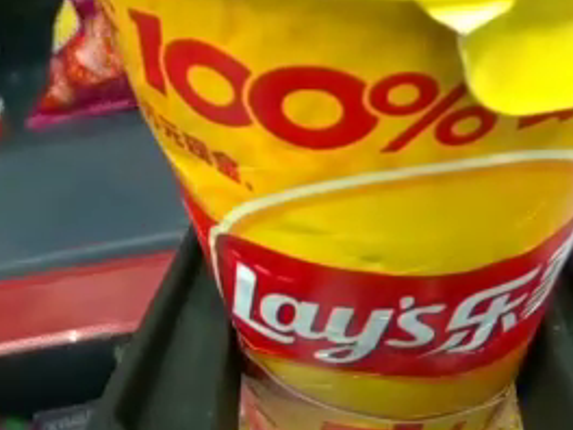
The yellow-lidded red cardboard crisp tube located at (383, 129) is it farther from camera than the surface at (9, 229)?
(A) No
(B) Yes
(A)
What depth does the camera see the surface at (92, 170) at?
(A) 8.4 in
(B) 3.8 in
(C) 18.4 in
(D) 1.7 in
(C)
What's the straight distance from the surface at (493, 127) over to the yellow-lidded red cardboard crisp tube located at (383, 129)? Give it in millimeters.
9 mm
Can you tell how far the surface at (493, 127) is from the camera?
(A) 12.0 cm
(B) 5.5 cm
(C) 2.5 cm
(B)
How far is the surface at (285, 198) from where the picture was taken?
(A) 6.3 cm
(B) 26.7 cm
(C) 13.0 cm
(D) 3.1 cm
(A)
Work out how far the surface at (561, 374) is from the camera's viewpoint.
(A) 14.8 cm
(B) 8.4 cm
(B)
